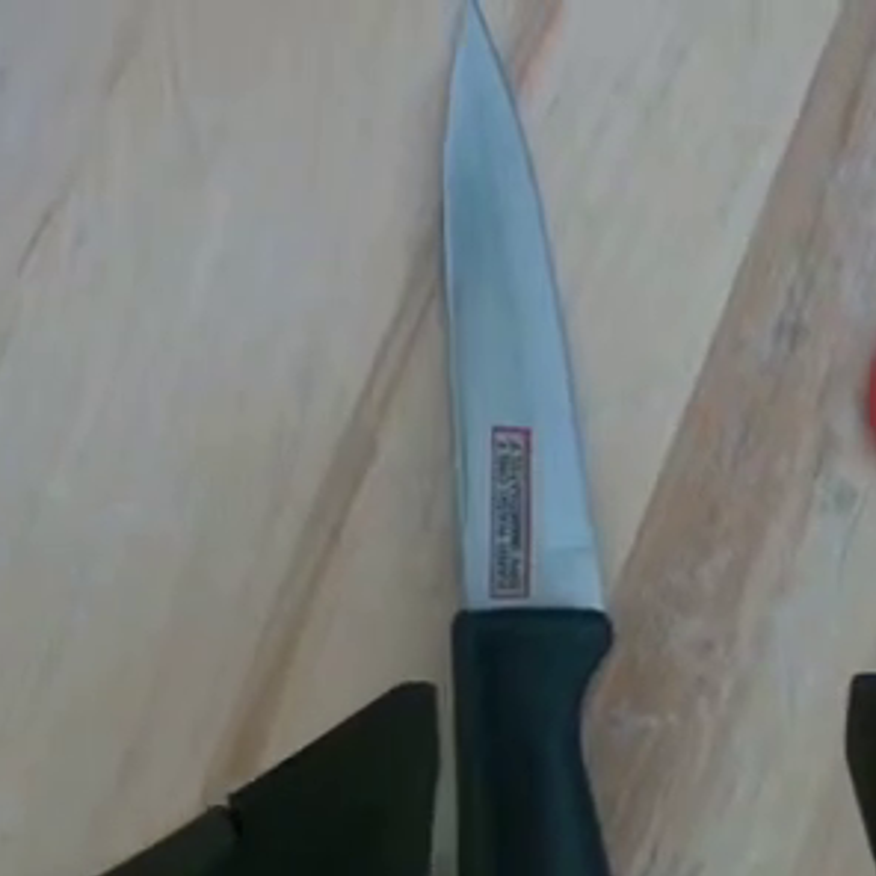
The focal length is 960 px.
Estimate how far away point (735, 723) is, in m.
0.141
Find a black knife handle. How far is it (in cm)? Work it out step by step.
Location: (528, 652)
Edge pixels: (461, 840), (600, 836)
Size in the image = sqrt((600 - 461)^2 + (840 - 836)^2) = 139 px
Actual size: about 1.8 cm
Depth = focal length * actual size / size in the image = 960 * 1.8 / 139 = 12.4 cm
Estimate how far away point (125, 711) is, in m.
0.123
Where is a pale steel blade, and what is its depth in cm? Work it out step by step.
Location: (528, 537)
Edge pixels: (501, 70), (533, 605)
Size in the image = sqrt((533 - 501)^2 + (605 - 70)^2) = 536 px
Actual size: about 7.3 cm
Depth = focal length * actual size / size in the image = 960 * 7.3 / 536 = 13.1 cm
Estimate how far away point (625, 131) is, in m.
0.136
